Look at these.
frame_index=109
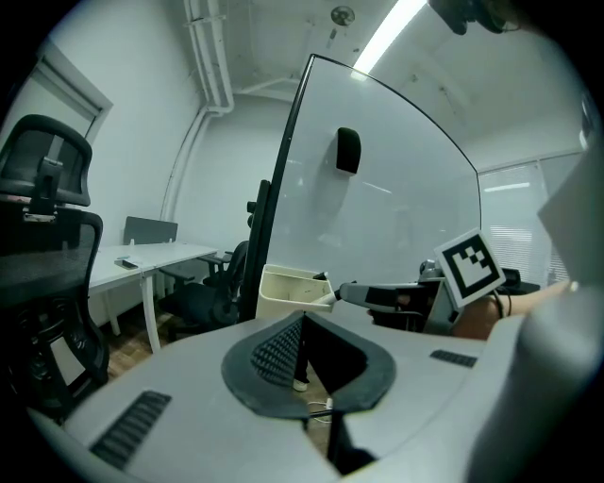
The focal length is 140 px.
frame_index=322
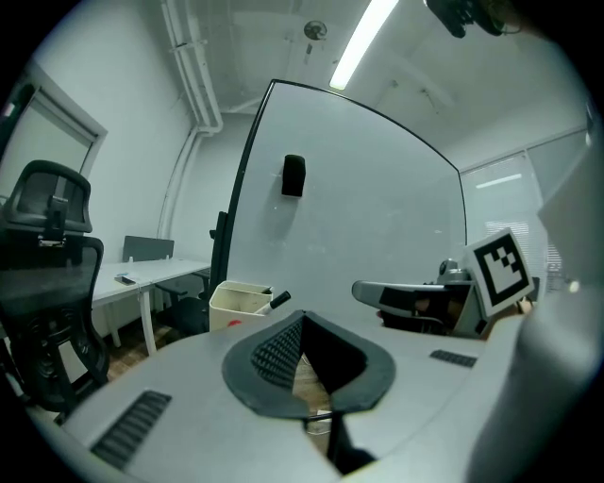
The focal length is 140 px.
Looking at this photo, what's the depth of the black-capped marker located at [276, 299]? 240 millimetres
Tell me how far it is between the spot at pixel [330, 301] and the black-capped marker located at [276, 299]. 191 millimetres
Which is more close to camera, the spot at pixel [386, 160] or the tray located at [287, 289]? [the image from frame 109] The tray located at [287, 289]
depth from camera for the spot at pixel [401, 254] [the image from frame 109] 352 millimetres
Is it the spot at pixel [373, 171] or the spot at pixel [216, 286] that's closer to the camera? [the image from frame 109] The spot at pixel [373, 171]
